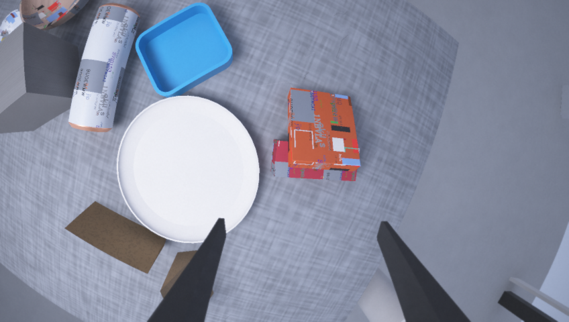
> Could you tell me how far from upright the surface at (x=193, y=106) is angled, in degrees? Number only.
61
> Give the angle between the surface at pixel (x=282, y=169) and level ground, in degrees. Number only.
0
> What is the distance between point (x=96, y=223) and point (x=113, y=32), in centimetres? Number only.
20
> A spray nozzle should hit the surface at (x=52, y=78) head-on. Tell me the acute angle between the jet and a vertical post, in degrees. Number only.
90
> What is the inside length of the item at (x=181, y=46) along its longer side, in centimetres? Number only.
8
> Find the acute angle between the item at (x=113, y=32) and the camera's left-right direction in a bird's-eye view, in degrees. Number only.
77
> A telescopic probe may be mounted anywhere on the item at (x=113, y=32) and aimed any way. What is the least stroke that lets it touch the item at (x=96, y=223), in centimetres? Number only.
9
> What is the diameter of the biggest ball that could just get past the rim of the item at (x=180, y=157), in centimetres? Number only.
16
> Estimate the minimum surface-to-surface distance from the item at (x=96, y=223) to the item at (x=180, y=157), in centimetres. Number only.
1
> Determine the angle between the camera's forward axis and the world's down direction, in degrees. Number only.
12
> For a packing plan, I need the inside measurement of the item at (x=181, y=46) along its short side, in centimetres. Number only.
7
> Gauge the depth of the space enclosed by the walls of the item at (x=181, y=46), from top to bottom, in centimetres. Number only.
2
